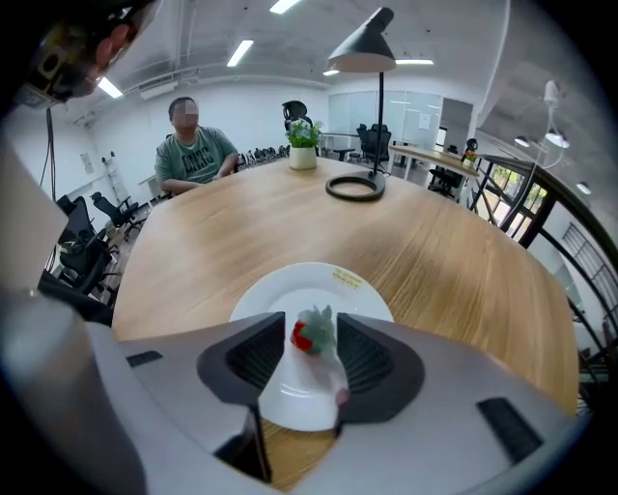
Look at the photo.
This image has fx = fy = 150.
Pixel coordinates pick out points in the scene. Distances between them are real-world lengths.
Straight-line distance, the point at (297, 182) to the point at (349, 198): 18 centimeters.
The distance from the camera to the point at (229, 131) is 353 centimeters.
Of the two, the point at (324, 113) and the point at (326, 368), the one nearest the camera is the point at (326, 368).
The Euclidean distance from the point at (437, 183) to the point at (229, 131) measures 574 centimeters.
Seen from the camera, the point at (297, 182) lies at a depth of 41 centimeters.
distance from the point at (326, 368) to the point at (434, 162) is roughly 187 centimeters
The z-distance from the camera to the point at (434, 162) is 111 centimeters.
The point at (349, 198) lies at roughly 31 centimeters from the camera.
